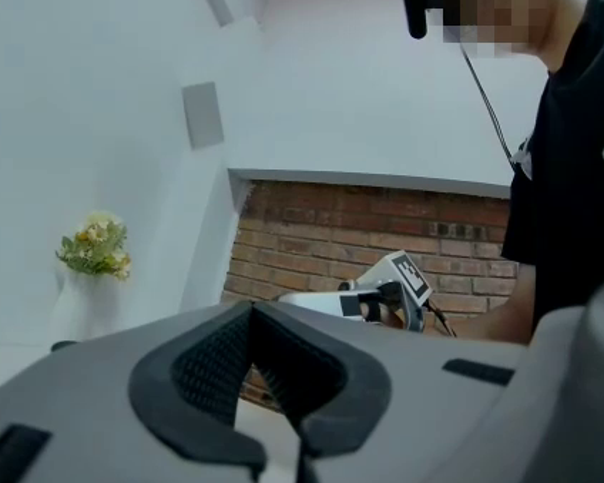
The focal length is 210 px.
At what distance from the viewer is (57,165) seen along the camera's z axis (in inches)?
9.79

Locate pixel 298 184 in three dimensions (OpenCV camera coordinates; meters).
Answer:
(-0.010, -0.215, 0.799)

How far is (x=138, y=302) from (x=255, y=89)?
945 millimetres

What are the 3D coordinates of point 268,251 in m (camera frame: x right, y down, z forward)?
(-0.117, 0.037, 0.761)

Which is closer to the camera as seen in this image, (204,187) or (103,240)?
(103,240)

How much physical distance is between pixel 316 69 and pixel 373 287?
0.913m

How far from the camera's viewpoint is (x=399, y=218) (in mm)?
722

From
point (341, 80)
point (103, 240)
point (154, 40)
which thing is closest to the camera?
point (103, 240)

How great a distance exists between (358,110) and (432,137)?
26.4 cm

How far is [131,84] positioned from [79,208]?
0.369 metres

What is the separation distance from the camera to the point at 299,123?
2.275ft

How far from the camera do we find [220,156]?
646 mm

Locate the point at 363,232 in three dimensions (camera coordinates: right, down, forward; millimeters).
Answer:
(207, -26, 730)

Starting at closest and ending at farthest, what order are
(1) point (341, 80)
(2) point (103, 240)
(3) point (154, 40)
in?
1. (2) point (103, 240)
2. (3) point (154, 40)
3. (1) point (341, 80)

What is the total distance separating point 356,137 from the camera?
654 mm

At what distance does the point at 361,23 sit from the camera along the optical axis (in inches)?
30.55

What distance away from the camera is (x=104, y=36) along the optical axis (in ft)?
0.748

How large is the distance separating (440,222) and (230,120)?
81.4 centimetres

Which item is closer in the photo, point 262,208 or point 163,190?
point 163,190

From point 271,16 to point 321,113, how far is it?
3.231 ft

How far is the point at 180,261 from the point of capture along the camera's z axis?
58.3cm

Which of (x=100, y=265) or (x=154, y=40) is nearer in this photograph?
(x=100, y=265)

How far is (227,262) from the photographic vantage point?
762 millimetres
